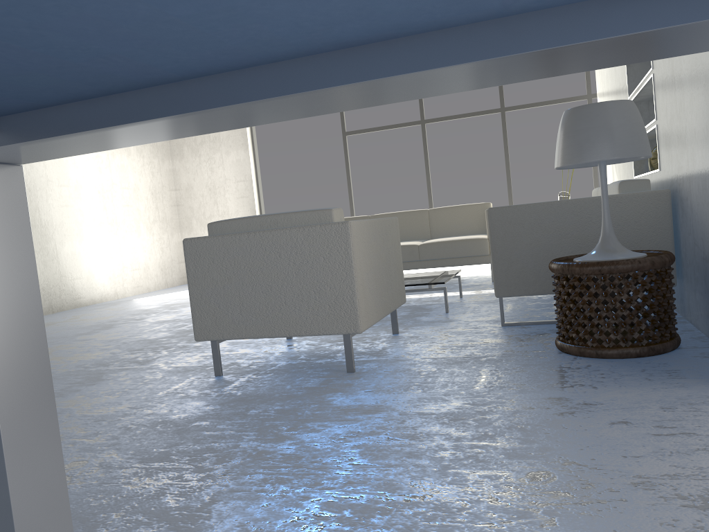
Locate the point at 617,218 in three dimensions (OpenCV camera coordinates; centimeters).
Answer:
(120, -22, 279)

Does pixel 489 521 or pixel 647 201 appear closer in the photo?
pixel 489 521

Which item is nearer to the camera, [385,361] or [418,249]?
[385,361]

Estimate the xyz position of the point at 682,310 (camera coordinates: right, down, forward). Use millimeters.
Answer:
(1508, 205, 2825)

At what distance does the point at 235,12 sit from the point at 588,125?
2008mm

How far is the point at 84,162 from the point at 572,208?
5756 millimetres

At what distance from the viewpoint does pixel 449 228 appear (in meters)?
5.62

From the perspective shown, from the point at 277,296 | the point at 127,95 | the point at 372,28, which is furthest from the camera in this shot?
the point at 277,296

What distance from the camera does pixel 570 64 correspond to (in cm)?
63

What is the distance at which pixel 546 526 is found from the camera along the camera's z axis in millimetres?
1110

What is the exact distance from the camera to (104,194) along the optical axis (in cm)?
713

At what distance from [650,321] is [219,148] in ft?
22.6

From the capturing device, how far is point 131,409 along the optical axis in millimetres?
2209

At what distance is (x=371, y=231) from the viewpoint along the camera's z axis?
261cm

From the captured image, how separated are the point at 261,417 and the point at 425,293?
289cm

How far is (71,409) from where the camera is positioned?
231 centimetres

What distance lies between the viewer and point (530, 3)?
0.54m

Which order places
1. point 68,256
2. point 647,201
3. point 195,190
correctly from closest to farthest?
1. point 647,201
2. point 68,256
3. point 195,190

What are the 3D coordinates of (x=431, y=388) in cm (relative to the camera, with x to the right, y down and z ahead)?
(26, 42, 207)

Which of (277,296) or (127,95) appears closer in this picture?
(127,95)

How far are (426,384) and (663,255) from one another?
98 centimetres

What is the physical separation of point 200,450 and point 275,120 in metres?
1.20

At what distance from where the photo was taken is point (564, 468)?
134 cm
